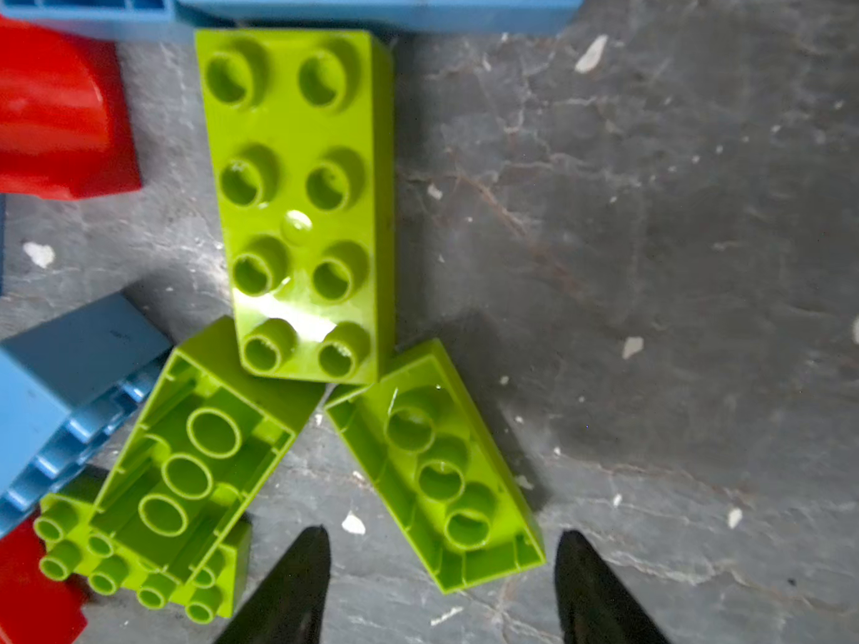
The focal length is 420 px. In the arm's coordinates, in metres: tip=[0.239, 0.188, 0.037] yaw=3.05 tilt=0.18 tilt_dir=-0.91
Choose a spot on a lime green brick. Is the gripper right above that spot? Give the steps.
Lime green brick: at (221, 421)
Spot straight below the gripper: (446, 495)
Gap right in the image ≈ -0.055 m
Gap up in the image ≈ 0.020 m
Image right, in the arm's axes = (cos(yaw), sin(yaw)) = (cos(3.05), sin(3.05)) = (-0.996, 0.091)
Image up, in the arm's axes = (-sin(yaw), cos(yaw)) = (-0.091, -0.996)
Move = gap right * image right + gap up * image up = -0.055 * (-0.996, 0.091) + 0.020 * (-0.091, -0.996) = (0.053, -0.025) m
Goal = tip + move = (0.239, 0.188) + (0.053, -0.025) = (0.292, 0.163) m
Length of the move = sqrt(0.053^2 + (-0.025)^2) = 0.059 m
Lined up (within 0.02 m)? 0.059 >= 0.02, so no
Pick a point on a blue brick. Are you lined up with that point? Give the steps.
Blue brick: at (54, 390)
Spot straight below the gripper: (446, 495)
Gap right in the image ≈ -0.082 m
Gap up in the image ≈ 0.035 m
Image right, in the arm's axes = (cos(yaw), sin(yaw)) = (cos(3.05), sin(3.05)) = (-0.996, 0.091)
Image up, in the arm's axes = (-sin(yaw), cos(yaw)) = (-0.091, -0.996)
Move = gap right * image right + gap up * image up = -0.082 * (-0.996, 0.091) + 0.035 * (-0.091, -0.996) = (0.078, -0.042) m
Goal = tip + move = (0.239, 0.188) + (0.078, -0.042) = (0.317, 0.146) m
Length of the move = sqrt(0.078^2 + (-0.042)^2) = 0.089 m
Lined up (within 0.02 m)? 0.089 >= 0.02, so no
